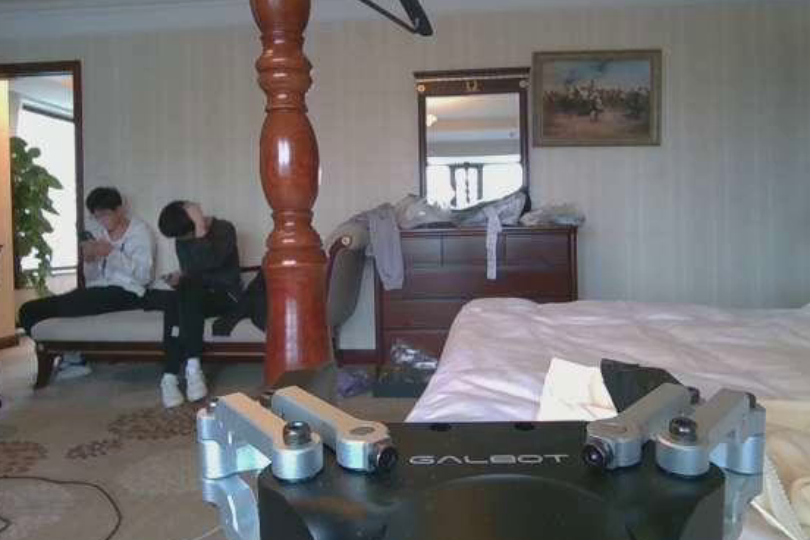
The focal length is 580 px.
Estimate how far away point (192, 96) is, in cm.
394.4
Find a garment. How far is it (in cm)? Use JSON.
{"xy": [100, 298], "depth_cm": 349.5}
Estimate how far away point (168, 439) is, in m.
2.403
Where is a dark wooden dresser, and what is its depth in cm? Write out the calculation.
Pixel: (536, 257)
Edge pixels: (376, 298), (575, 293)
Apparent span = sqrt((575 - 376)^2 + (298 - 293)^2) = 199 px
Real span: about 113.6 cm
Distance = focal length * real span / apparent span = 580 * 113.6 / 199 = 331.1 cm
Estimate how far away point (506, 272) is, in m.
3.280
